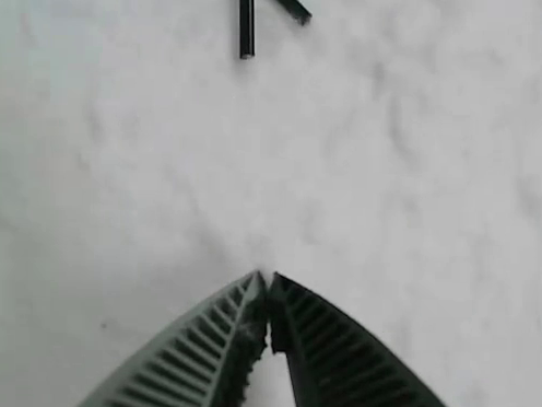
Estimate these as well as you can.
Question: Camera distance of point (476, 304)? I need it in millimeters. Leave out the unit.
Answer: 146

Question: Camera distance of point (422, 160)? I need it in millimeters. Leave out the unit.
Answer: 151

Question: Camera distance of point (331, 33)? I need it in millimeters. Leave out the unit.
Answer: 154

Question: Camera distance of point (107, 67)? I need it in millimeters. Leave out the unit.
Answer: 157

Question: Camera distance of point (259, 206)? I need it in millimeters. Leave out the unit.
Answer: 153

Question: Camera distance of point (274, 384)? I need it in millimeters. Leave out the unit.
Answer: 147

